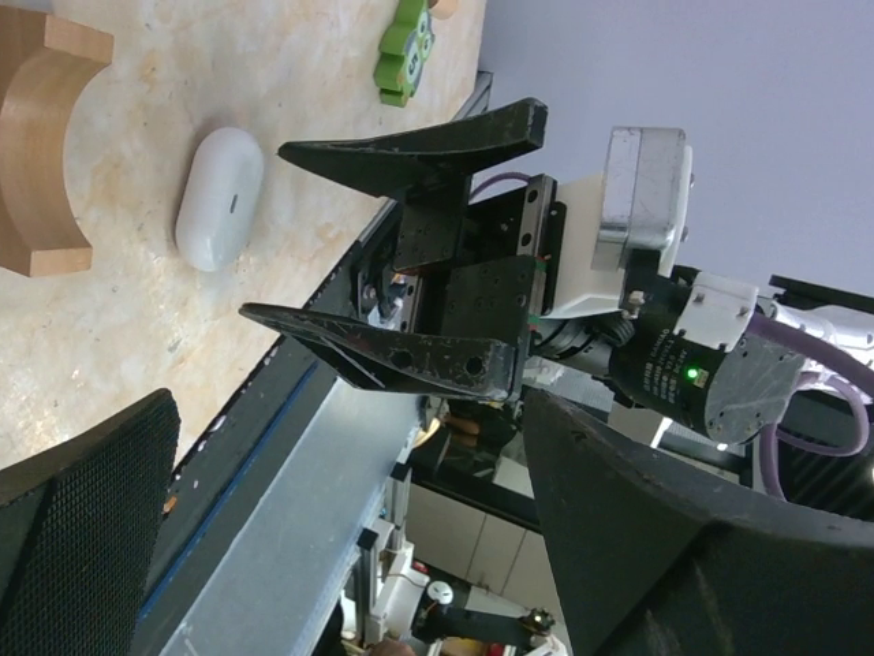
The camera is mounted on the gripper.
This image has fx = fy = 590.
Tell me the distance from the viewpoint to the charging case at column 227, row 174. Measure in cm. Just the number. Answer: 27.1
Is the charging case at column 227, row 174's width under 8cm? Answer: yes
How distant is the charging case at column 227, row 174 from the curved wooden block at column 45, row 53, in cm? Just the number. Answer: 11.2
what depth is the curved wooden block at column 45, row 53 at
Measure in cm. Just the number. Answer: 16.3
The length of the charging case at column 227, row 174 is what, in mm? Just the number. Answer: 68
